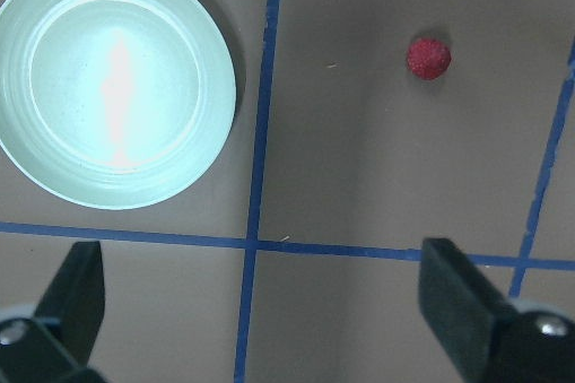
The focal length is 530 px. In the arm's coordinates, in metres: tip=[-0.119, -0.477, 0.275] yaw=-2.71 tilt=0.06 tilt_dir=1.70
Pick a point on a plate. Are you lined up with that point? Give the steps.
Plate: pixel (109, 86)
Going straight down, the gripper lands at: (250, 79)
Error right in the image: about -0.112 m
Error up in the image: about -0.002 m
Image right, in the arm's axes = (cos(yaw), sin(yaw)) = (cos(-2.71), sin(-2.71)) = (-0.908, -0.418)
Image up, in the arm's axes = (-sin(yaw), cos(yaw)) = (0.418, -0.908)
Move = error right * image right + error up * image up = -0.112 * (-0.908, -0.418) + (-0.002) * (0.418, -0.908) = (0.101, 0.049) m
New position = tip + move = (-0.119, -0.477) + (0.101, 0.049) = (-0.018, -0.428) m
Distance to move = sqrt(0.101^2 + 0.049^2) = 0.112 m
Lined up (within 0.02 m)? 0.112 >= 0.02, so no
